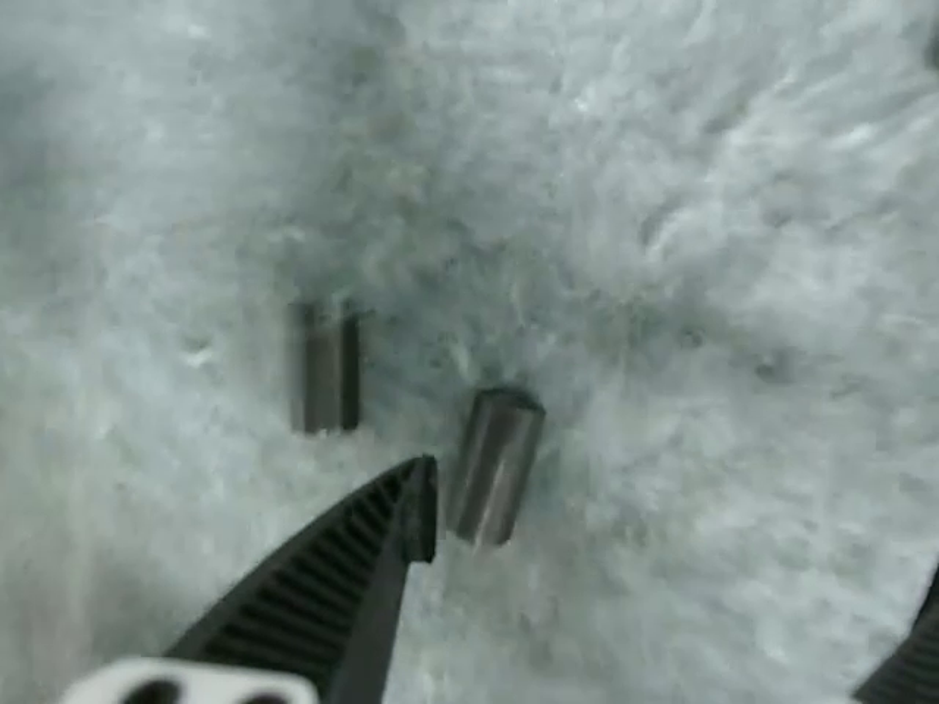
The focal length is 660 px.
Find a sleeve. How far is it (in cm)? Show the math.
Position in the image: (495, 464)
Edges: (470, 542), (514, 387)
Apparent size = sqrt((514 - 470)**2 + (542 - 387)**2) = 161 px
True size ~ 4.0 cm
Depth = focal length * true size / apparent size = 660 * 4.0 / 161 = 16.4 cm
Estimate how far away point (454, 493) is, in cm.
16.9
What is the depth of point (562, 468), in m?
0.168
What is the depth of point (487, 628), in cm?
17.6
